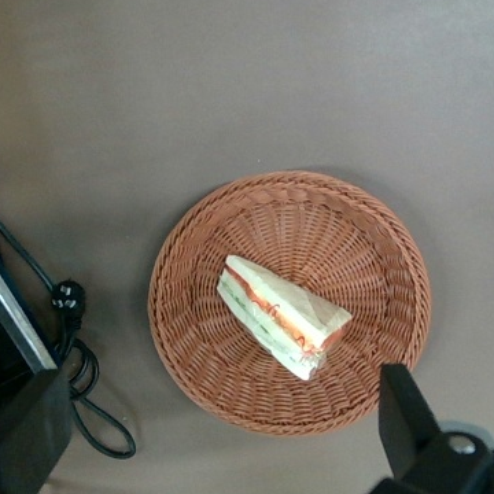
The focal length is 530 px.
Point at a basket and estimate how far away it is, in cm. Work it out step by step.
Location: (312, 228)
Opposite edges: (195, 400), (381, 202)
Size in the image = sqrt((381 - 195)**2 + (400 - 202)**2) = 272 px
True size ~ 29.0 cm
Depth = focal length * true size / size in the image = 530 * 29.0 / 272 = 56.5 cm
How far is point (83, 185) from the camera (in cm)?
58.3
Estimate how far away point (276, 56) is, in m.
0.56
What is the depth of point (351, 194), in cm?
52.8
